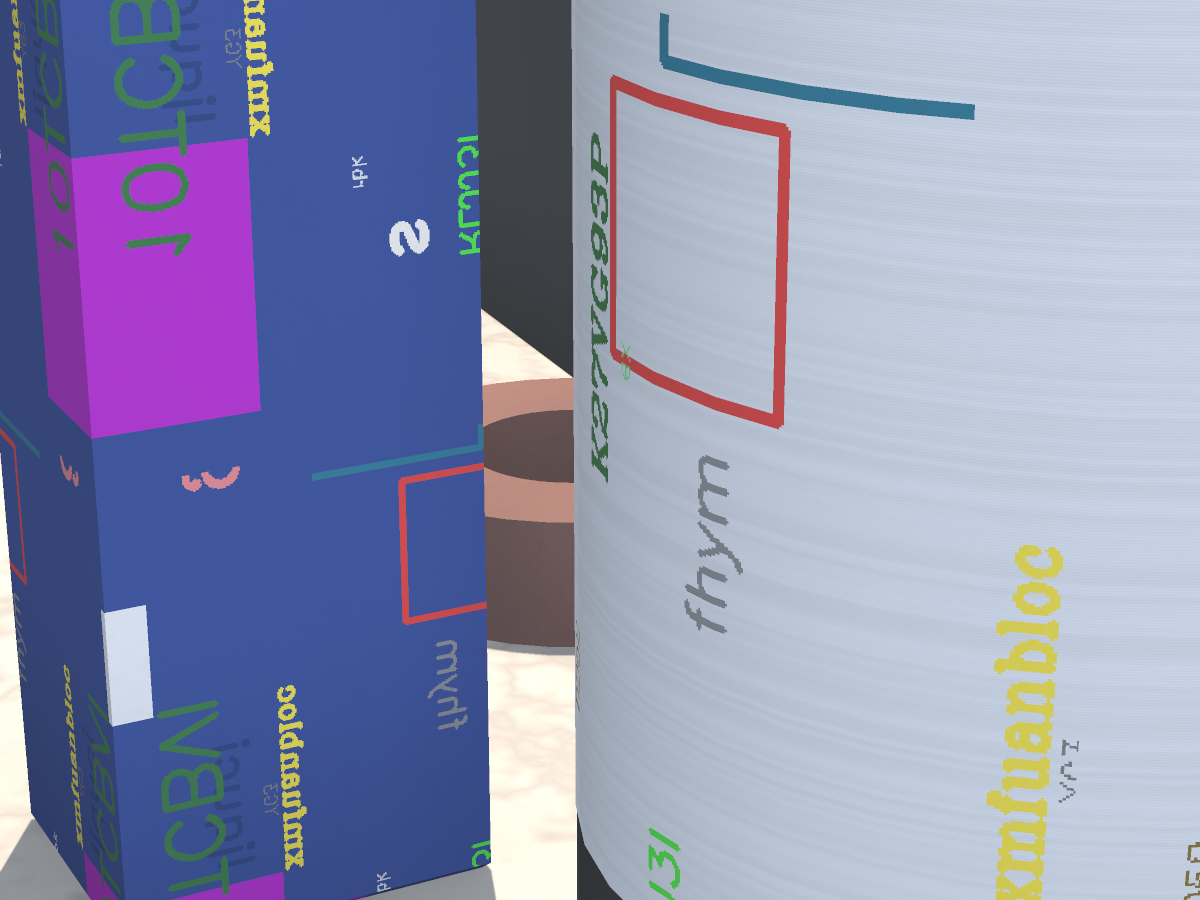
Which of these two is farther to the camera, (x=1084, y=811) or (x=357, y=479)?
(x=357, y=479)

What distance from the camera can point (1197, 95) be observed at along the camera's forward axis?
17.6 cm

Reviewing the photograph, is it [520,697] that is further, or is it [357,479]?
[520,697]

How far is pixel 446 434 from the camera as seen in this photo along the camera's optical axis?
11.46 inches

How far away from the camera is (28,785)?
333mm

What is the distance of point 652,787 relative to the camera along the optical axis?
218 millimetres

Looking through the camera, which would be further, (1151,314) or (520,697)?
(520,697)

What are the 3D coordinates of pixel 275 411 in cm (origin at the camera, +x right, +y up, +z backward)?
(-3.5, 0.4, -28.0)

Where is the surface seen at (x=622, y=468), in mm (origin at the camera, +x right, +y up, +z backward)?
(2, -2, -213)

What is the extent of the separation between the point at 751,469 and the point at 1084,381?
28mm

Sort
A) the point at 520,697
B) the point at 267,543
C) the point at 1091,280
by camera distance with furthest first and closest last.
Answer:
1. the point at 520,697
2. the point at 267,543
3. the point at 1091,280

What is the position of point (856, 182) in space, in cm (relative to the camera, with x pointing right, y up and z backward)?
(1.8, 1.9, -18.6)

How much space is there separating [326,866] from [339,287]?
0.226 feet

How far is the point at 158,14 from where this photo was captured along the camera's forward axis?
0.856ft

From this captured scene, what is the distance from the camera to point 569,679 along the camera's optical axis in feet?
1.19

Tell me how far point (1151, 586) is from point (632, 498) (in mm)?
44

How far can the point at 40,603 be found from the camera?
0.30 meters

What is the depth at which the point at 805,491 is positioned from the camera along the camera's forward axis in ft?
0.64

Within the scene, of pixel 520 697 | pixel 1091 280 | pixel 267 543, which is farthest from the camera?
pixel 520 697

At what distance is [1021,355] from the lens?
0.18m

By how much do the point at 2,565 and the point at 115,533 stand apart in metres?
0.13

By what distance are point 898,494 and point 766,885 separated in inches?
1.46
